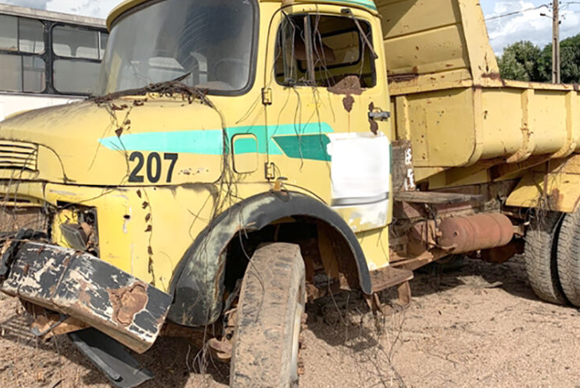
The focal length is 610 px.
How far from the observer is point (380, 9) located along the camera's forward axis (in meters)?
5.22

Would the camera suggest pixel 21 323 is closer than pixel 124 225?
No

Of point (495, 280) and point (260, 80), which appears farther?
point (495, 280)

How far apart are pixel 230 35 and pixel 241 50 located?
12 cm

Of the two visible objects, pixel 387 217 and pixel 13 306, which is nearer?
pixel 387 217

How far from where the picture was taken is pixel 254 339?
121 inches

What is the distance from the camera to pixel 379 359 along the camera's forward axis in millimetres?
4373

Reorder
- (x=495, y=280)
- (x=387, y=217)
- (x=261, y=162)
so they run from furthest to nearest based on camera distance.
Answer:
(x=495, y=280) > (x=387, y=217) > (x=261, y=162)

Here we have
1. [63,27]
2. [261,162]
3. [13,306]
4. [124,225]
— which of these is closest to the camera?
[124,225]

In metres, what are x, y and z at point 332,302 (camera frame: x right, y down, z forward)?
(0.38, 0.98, 5.52)

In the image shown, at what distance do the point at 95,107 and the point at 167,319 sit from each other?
1180 millimetres

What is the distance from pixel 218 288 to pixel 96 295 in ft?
2.13

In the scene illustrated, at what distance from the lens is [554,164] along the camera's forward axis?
18.7 feet

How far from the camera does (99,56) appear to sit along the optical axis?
10.4 meters

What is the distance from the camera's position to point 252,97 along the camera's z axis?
3.44m

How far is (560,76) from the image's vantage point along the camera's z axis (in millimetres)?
25760

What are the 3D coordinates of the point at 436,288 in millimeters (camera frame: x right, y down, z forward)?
(1537, 984, 6370)

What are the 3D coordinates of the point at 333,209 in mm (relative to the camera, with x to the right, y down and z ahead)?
(267, 98, 3772)

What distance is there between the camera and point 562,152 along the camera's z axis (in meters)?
5.39

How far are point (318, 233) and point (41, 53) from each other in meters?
7.48

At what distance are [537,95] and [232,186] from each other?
10.1 ft

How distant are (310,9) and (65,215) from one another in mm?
1903

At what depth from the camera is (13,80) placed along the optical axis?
9.39 meters
